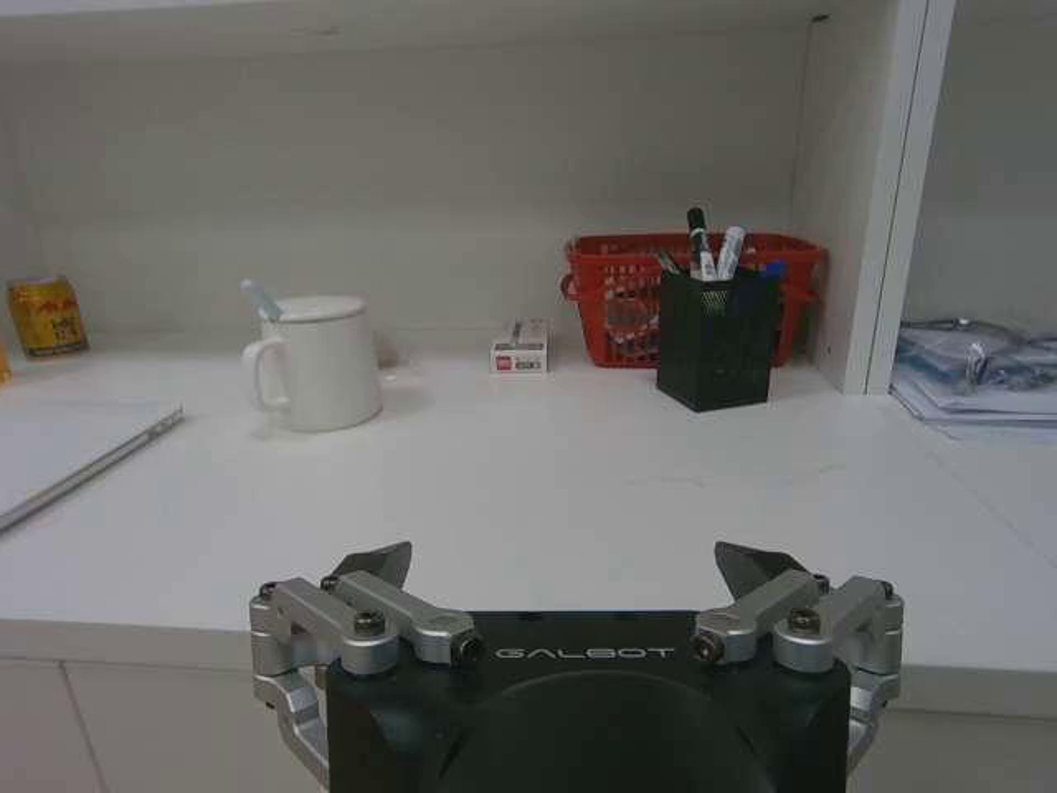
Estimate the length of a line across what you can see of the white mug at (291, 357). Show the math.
Real span ≈ 10.4 cm
Opposite edges: (241, 357), (377, 357)
Span in pixels = 377 - 241 = 136 px
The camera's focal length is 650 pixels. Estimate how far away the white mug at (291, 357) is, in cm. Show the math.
Depth = focal length × real span / span in pixels = 650 × 10.4 / 136 = 49.7 cm
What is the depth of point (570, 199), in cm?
76.0
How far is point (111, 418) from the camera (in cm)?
52.7
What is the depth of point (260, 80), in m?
0.75
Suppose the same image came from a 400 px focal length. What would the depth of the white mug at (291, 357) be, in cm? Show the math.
Depth = focal length × real span / span in pixels = 400 × 10.4 / 136 = 30.6 cm
